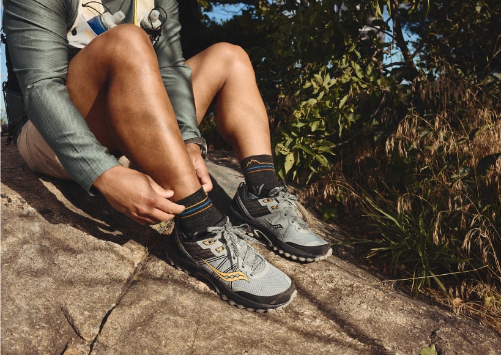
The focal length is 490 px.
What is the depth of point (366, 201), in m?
1.452
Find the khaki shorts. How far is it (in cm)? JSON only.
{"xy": [43, 153], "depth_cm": 111.6}
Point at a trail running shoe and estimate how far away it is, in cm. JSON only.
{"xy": [231, 268], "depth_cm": 100.4}
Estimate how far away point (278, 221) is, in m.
1.174
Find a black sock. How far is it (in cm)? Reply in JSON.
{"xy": [197, 213], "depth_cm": 100.6}
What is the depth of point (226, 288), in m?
0.998
